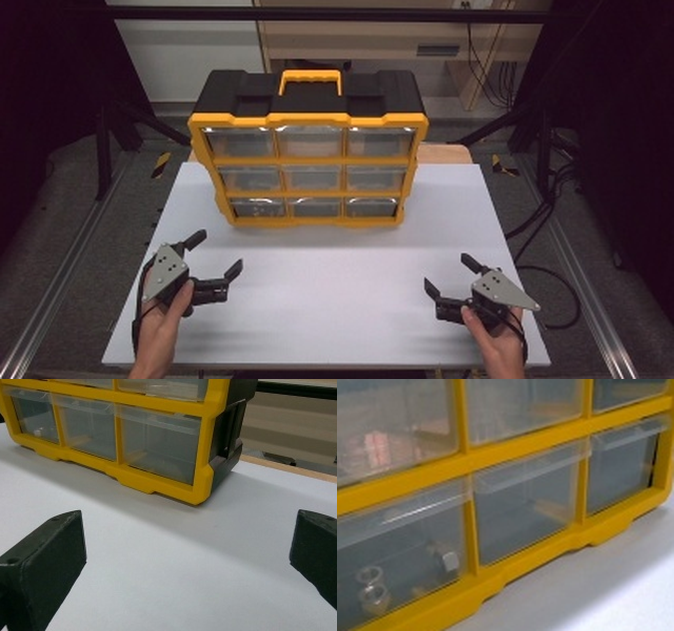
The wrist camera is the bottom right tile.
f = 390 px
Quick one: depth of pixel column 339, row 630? 22.9cm
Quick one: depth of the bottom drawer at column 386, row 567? 23.9cm
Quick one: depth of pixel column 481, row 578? 28.8cm
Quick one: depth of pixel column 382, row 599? 24.5cm
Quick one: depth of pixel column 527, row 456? 28.6cm
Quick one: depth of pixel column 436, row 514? 25.1cm
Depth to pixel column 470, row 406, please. 25.0cm
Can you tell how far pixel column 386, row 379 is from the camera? 20.7cm
